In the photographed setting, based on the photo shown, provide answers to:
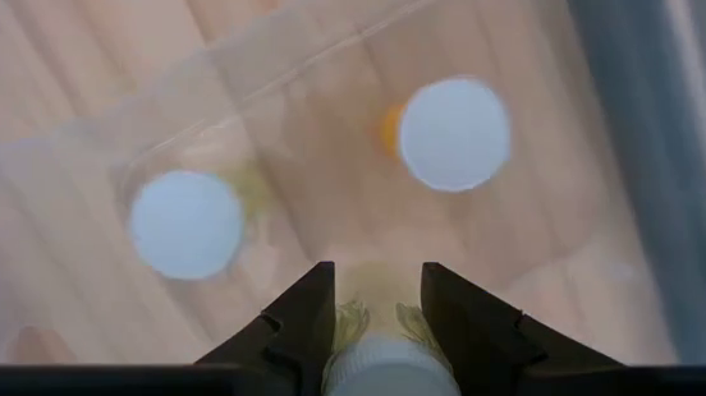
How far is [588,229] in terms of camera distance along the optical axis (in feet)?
0.531

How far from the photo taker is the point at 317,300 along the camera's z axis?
0.262 ft

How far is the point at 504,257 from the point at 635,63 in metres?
0.084

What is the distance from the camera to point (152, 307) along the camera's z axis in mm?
160

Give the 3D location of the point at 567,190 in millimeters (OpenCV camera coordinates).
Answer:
(82, -3, 159)

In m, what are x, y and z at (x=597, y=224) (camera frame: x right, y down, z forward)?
(0.095, 0.010, 0.161)

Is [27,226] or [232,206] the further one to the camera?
[27,226]

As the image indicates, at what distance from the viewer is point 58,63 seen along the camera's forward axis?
145mm

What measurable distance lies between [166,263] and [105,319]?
9.7 cm

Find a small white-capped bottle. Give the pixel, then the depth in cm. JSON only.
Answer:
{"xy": [388, 383], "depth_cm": 6.9}

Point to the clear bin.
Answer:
[320,115]

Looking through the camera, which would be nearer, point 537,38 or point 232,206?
point 232,206

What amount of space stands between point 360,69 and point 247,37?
0.136ft

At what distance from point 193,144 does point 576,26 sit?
0.145m

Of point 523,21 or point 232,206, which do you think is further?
point 523,21

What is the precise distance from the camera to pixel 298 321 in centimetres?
7.0

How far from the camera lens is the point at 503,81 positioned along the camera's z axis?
5.95 inches

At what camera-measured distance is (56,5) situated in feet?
0.465

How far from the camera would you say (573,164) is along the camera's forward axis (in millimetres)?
157
